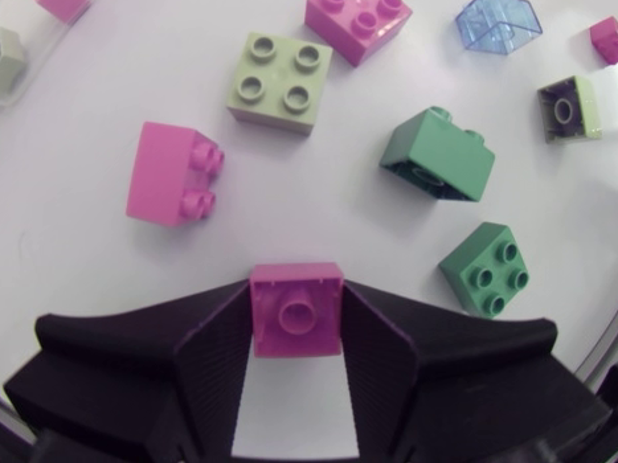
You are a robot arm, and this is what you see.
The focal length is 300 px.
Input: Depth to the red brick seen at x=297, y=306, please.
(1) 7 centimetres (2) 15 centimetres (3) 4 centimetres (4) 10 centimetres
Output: 4
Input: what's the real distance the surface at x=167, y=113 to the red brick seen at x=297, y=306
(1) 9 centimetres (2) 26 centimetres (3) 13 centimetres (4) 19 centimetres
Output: 1
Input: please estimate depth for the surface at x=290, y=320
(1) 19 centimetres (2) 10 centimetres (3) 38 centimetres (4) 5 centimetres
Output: 2
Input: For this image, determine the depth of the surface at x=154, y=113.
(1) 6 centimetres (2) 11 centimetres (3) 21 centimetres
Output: 2
